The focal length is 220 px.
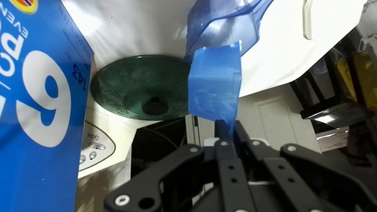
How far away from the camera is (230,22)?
0.715 ft

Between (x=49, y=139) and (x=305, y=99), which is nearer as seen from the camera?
(x=49, y=139)

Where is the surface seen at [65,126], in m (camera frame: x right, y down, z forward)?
(-0.129, 0.019, 0.223)

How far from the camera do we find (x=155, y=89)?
1.294 feet

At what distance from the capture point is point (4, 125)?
0.15 m

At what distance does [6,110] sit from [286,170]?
0.18 metres

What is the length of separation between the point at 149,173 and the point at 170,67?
278mm

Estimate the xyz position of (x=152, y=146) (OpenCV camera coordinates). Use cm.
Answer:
(-50.4, 52.7, 291.2)

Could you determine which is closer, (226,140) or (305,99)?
(226,140)

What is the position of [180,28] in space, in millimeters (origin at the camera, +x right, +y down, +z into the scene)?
(-13, -112, 304)

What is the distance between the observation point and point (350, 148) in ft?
9.99

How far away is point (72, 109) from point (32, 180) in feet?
0.30

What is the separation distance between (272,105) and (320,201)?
150.4 centimetres

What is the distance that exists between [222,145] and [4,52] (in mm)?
165

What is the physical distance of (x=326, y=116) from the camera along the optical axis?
1329 millimetres

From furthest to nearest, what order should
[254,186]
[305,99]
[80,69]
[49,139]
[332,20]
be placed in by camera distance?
[305,99] → [332,20] → [80,69] → [49,139] → [254,186]

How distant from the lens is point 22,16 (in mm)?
176

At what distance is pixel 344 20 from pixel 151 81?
0.36m

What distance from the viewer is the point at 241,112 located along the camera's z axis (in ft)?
5.08

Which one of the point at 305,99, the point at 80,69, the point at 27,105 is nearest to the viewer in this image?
the point at 27,105

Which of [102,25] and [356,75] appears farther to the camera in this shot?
[356,75]

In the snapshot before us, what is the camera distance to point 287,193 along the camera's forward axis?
0.08m

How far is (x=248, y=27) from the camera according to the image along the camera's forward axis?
0.733ft
